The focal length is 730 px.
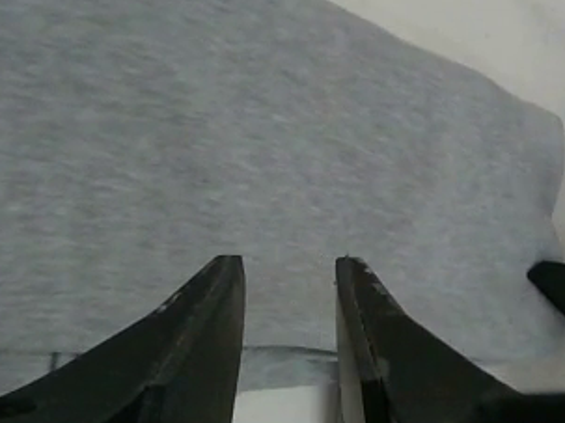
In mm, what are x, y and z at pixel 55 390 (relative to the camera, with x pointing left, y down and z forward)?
(25, 20, 82)

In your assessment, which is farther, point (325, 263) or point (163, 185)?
point (325, 263)

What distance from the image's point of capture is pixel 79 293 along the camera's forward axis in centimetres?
23.2

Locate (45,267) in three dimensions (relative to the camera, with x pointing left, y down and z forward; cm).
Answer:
(7.2, 1.7, 22.5)

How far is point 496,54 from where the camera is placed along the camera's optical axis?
15.73 inches

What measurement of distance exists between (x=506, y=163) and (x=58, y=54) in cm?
26.2

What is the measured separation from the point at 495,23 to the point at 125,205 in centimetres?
25.2

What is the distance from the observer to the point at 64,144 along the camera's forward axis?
0.228m

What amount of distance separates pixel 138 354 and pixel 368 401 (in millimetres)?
32

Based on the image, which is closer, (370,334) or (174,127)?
(370,334)

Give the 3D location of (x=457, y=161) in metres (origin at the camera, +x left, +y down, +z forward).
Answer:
(-0.090, -0.026, 0.369)

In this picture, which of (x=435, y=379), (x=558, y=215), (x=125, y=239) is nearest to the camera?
(x=435, y=379)

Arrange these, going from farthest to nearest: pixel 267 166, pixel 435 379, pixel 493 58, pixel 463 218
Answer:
pixel 493 58 > pixel 463 218 > pixel 267 166 > pixel 435 379

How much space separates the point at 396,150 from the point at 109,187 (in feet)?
0.481

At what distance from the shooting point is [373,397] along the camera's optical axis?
7.8cm

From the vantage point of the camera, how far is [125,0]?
0.792 feet

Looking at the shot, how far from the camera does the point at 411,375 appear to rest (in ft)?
0.276

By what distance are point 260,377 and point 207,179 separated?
3.15 inches

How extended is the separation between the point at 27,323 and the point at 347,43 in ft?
0.575

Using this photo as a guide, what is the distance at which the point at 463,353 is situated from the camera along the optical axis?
369mm

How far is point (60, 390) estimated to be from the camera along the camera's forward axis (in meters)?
0.082

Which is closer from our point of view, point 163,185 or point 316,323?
point 163,185

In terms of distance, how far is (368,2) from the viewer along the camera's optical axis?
326 millimetres
